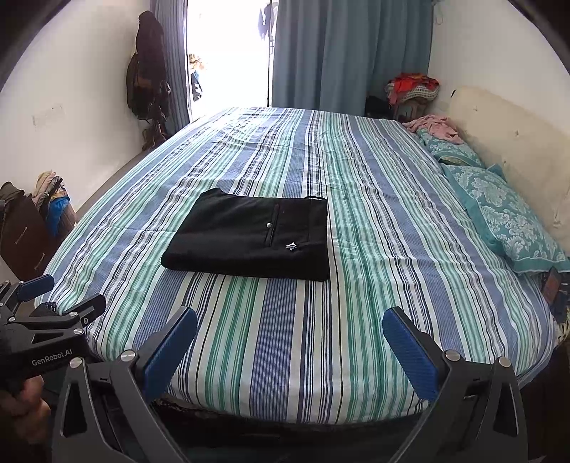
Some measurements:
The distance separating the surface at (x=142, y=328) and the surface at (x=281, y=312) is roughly 9.5 inches.
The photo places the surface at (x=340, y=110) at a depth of 76.8 inches.
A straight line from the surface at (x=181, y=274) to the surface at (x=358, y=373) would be 13.8 inches long.
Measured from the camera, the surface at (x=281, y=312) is 13.4 inches away.
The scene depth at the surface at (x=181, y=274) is 14.9 inches.
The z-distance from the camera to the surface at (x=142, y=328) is 11.4 inches.
